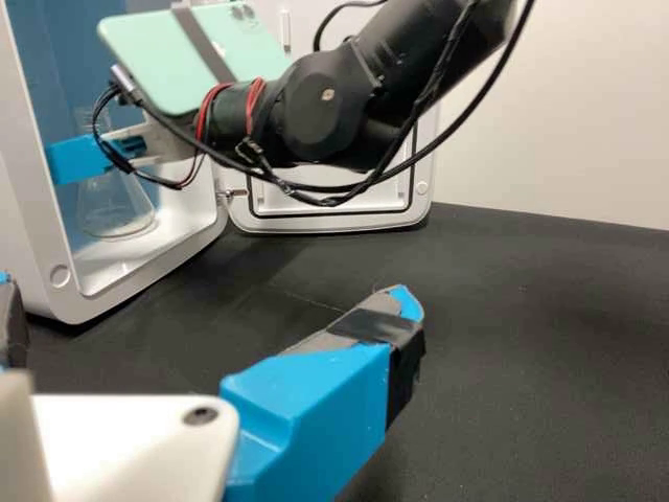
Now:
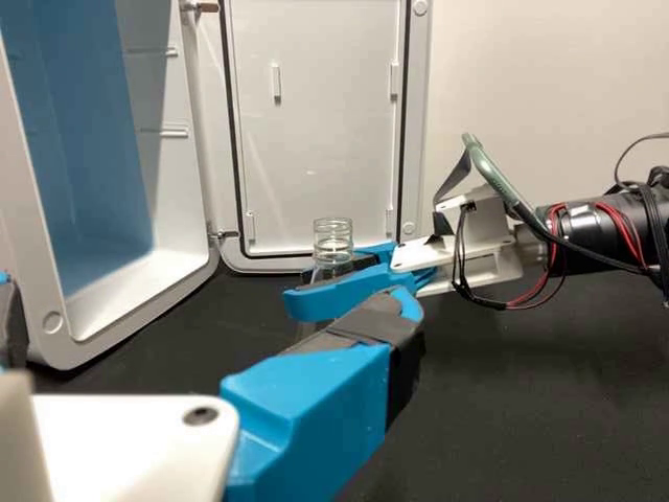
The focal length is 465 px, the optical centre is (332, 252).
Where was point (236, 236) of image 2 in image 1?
[245, 195]
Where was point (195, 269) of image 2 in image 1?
[204, 227]
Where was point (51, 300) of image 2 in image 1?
[58, 254]
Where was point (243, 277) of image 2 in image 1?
[251, 237]
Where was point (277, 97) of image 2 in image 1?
[287, 46]
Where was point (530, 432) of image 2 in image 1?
[543, 393]
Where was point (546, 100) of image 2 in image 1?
[571, 54]
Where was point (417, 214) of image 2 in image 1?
[431, 175]
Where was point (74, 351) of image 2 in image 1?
[83, 306]
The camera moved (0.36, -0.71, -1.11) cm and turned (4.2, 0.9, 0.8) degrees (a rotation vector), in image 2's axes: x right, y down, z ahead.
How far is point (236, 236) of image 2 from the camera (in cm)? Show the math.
Match in image 1: (245, 195)
Lens distortion: small
Corrected for the turn = (245, 195) rotated by (-4.2, -0.9, -0.8) degrees = (237, 230)
Parallax in y = 230 − 236 = -6 px, too small to triangulate
Estimated depth ≈ 60.5 cm
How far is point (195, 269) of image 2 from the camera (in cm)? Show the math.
Match in image 1: (204, 227)
Lens distortion: small
Corrected for the turn = (204, 227) rotated by (-4.2, -0.9, -0.8) degrees = (196, 263)
Parallax in y = 263 − 269 = -6 px, too small to triangulate
Estimated depth ≈ 58.3 cm
